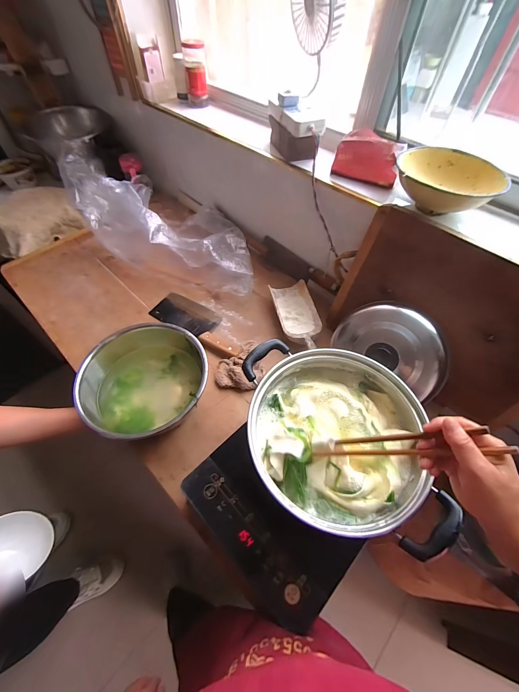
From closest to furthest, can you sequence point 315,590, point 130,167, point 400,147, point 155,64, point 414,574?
1. point 315,590
2. point 400,147
3. point 414,574
4. point 155,64
5. point 130,167

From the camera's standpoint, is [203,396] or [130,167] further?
[130,167]

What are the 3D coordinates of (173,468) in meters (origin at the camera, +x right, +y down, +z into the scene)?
(-0.171, 0.243, 0.568)

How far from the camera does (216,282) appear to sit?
0.839 m

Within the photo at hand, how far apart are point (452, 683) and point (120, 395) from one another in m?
1.295

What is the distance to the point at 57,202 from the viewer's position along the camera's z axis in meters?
1.027

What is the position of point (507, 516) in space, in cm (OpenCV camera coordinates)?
(22.5, 15.5, 25.9)

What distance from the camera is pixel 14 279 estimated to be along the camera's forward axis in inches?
33.07

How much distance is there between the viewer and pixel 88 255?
0.916m

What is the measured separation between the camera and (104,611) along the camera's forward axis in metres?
1.000

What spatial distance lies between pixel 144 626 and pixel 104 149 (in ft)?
5.861

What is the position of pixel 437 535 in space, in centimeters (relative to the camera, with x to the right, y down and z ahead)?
(20.5, 21.9, 33.0)

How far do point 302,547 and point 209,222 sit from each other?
888 mm

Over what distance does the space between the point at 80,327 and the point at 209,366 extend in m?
0.372

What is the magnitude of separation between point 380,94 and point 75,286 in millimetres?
903

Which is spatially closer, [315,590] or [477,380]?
[315,590]

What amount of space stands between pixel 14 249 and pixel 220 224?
69.1 centimetres

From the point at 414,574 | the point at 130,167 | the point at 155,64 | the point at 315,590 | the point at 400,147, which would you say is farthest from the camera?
the point at 130,167

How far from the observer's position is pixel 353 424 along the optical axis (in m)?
0.436

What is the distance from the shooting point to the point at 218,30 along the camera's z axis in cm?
89.5

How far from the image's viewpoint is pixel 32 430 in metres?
0.687

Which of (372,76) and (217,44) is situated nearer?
(372,76)

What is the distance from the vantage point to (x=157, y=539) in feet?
3.896
